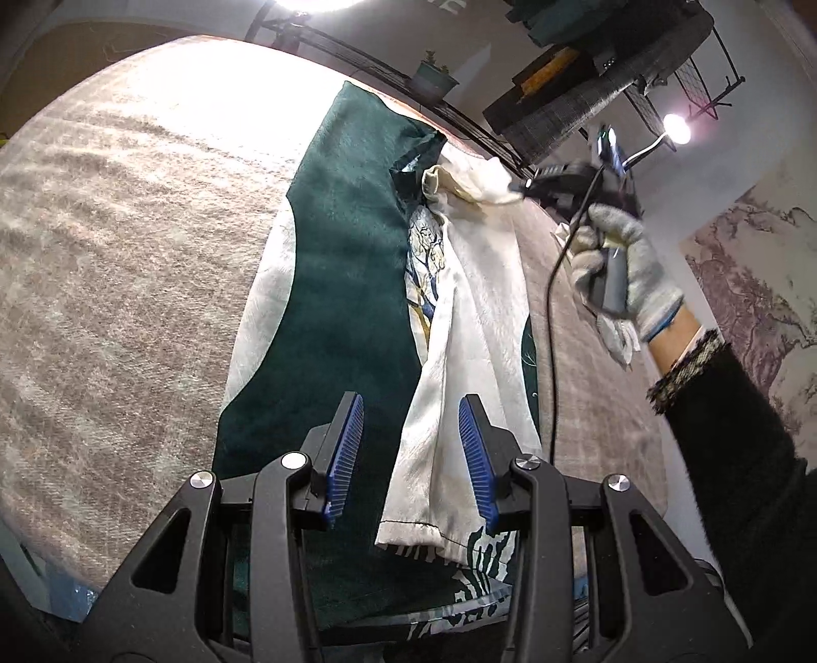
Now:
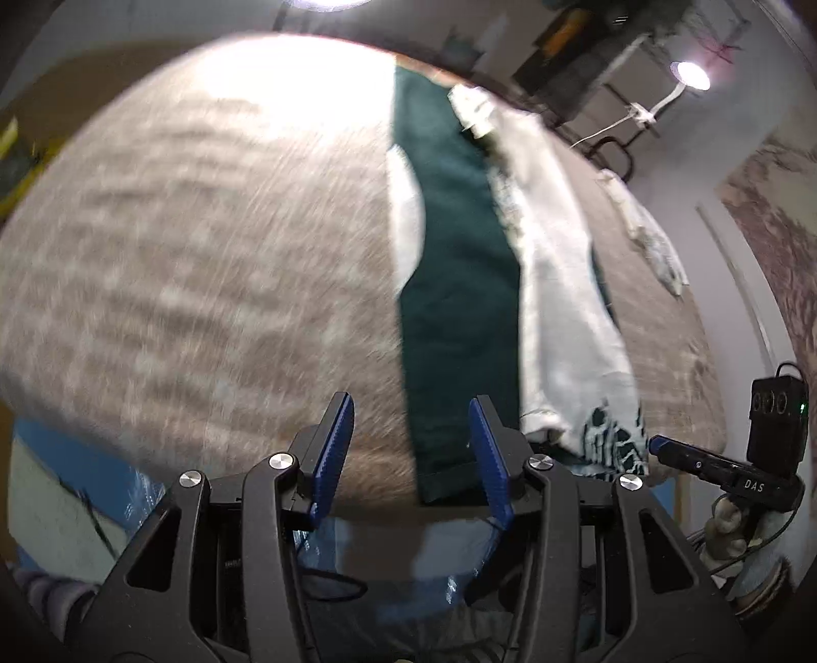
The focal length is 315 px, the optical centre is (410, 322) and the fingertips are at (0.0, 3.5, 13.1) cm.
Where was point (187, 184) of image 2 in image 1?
[62, 233]
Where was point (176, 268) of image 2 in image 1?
[32, 350]
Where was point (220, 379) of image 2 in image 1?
[66, 492]
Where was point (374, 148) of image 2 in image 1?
[269, 197]
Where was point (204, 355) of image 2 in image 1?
[52, 463]
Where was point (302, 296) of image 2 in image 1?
[136, 410]
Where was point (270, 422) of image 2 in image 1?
[111, 544]
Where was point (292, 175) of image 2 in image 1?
[163, 230]
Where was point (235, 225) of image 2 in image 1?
[88, 299]
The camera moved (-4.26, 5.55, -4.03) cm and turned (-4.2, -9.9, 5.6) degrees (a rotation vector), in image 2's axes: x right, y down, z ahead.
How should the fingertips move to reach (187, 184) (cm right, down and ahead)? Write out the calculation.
Match in image 1: (62, 233)
Lens distortion: too large to triangulate
Depth ≈ 15.8 cm
Right of the camera ≈ -15.1 cm
Down from the camera ≈ -9.4 cm
From the fingertips = (right, down, depth) − fingertips = (-15.1, -9.4, 15.8) − (0.0, 3.5, 13.1) = (-15.1, -12.9, 2.7) cm
Is that point where the fingertips would close? no
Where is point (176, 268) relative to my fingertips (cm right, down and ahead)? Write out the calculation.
Match in image 1: (32, 350)
Lens distortion: too large to triangulate
Depth ≈ 13.4 cm
Right of the camera ≈ -12.7 cm
Down from the camera ≈ -3.0 cm
From the fingertips = (right, down, depth) − fingertips = (-12.7, -3.0, 13.4) − (0.0, 3.5, 13.1) = (-12.7, -6.5, 0.3) cm
Is that point where the fingertips would close? no
